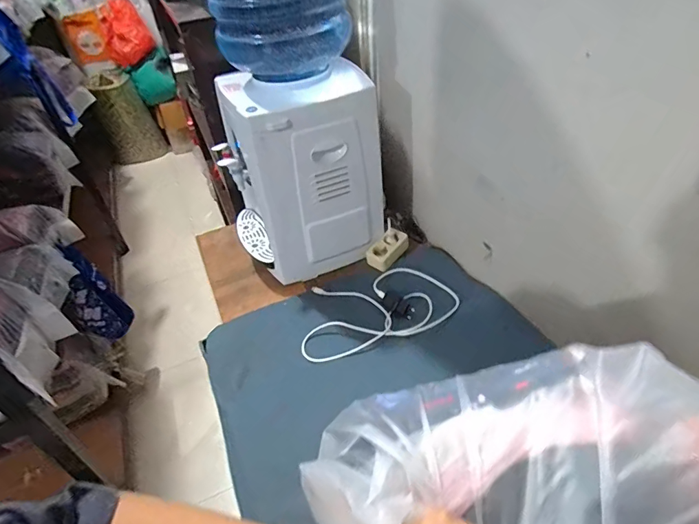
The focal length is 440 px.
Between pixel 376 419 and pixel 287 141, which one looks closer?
pixel 376 419

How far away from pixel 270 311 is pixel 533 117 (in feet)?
2.149

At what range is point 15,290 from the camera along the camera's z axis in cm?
108.9

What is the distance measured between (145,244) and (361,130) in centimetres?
208.8

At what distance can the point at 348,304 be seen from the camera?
3.195ft

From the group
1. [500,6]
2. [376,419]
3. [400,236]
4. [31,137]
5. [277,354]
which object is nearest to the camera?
[376,419]

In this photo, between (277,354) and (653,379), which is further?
(277,354)

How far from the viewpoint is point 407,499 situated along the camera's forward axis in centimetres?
29.1

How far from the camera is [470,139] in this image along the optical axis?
89.4 cm

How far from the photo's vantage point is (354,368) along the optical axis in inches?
33.55

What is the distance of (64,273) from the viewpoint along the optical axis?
4.417 feet

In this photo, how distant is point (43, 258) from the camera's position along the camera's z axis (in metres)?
1.290

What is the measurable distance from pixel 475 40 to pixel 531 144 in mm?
212

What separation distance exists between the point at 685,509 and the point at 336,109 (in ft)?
2.577

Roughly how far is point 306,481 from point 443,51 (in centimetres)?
79.5

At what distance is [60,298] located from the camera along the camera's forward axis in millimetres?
1314

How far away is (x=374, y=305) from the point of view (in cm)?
95.9

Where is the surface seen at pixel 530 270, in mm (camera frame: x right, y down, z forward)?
(339, 16, 825)

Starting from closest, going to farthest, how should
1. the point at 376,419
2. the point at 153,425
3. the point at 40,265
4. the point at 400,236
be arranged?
the point at 376,419 < the point at 400,236 < the point at 40,265 < the point at 153,425

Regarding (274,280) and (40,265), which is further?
(40,265)

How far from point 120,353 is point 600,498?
6.012ft

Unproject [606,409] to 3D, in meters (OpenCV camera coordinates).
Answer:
(0.181, 0.104, 0.311)

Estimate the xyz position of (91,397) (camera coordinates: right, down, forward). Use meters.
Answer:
(-0.898, 0.472, 1.534)
